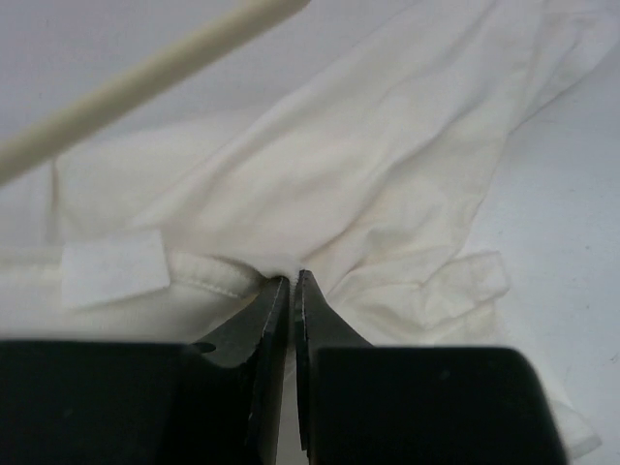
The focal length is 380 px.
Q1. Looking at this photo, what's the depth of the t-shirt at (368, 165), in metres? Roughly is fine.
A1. 0.28

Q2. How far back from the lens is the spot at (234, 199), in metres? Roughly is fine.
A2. 0.28

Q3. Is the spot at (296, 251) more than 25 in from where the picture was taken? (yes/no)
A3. No

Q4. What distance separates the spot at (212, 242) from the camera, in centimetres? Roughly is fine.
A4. 28

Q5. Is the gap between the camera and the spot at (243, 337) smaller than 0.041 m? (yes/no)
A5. No

